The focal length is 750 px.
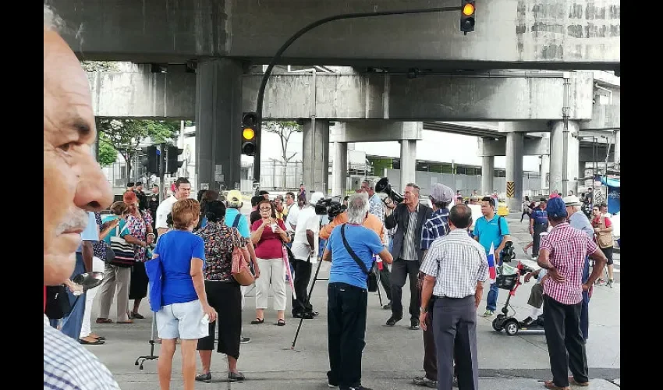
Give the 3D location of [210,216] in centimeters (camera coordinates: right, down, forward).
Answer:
(-132, 23, 818)

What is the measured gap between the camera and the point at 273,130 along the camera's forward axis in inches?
2793

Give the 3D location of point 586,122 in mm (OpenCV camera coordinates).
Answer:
(15430, -4405, 45125)

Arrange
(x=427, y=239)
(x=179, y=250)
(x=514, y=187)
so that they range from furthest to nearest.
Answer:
(x=514, y=187) → (x=427, y=239) → (x=179, y=250)

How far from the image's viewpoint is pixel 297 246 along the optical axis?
1291 centimetres

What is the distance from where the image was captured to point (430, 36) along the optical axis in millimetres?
21547

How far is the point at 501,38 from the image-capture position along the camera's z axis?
71.7 ft

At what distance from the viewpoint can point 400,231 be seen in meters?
11.8

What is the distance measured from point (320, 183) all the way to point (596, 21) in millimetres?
19340

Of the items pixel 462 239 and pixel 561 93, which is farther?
pixel 561 93

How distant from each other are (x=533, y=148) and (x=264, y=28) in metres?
52.8

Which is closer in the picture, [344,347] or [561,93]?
[344,347]

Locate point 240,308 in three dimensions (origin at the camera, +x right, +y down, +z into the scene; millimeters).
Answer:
(-1023, 1278, 8414)

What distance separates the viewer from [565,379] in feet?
25.8

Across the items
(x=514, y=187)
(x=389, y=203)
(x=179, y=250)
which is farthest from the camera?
(x=514, y=187)

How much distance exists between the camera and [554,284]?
7.99 m

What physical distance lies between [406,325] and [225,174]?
1120cm

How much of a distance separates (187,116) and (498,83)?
550 inches

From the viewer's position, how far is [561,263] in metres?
7.96

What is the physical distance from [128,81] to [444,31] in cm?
1730

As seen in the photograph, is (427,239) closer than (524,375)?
No

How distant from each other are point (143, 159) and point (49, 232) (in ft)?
59.6

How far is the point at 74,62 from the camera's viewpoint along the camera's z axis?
1519mm
